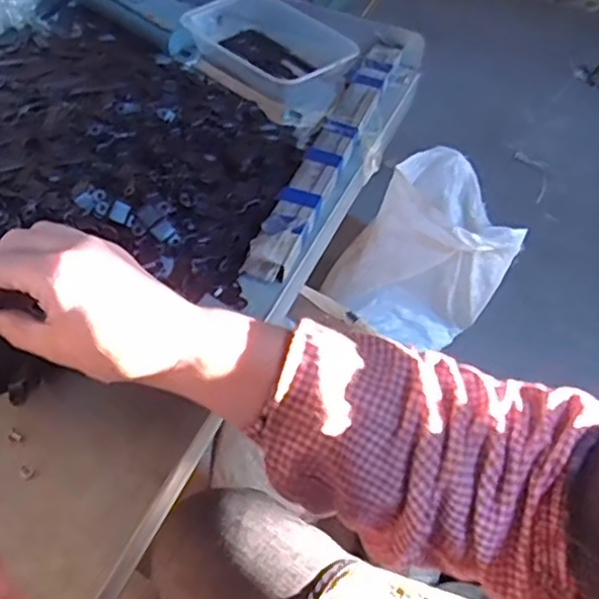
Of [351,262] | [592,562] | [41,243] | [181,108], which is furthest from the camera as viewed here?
[351,262]

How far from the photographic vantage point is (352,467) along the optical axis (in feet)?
1.16

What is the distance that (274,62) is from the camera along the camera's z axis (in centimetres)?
67.2

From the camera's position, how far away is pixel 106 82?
0.62 metres

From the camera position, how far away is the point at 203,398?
0.36 m

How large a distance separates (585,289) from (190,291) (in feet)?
5.44

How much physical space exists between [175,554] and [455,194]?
920mm

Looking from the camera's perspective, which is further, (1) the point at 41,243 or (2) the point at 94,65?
(2) the point at 94,65

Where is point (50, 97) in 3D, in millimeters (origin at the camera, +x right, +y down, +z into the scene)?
(-225, -182, 584)

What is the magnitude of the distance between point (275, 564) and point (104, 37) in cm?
53.3

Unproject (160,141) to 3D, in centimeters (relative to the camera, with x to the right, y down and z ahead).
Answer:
(-11.7, -13.3, 55.1)

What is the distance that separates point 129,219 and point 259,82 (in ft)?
0.69

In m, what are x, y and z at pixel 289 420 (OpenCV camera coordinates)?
(-0.005, 0.063, 0.350)

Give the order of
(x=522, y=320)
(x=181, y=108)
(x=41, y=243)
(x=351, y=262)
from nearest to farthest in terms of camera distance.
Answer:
(x=41, y=243)
(x=181, y=108)
(x=351, y=262)
(x=522, y=320)

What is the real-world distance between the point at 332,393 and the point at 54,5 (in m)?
0.58

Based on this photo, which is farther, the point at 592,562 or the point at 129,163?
the point at 129,163

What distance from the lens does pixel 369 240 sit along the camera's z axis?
4.248ft

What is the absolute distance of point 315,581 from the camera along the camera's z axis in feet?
1.74

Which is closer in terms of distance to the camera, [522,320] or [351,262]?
[351,262]

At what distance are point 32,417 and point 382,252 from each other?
2.986ft

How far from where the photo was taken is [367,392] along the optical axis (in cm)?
36.3

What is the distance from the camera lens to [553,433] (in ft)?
1.16

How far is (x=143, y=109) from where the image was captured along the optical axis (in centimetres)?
58.5
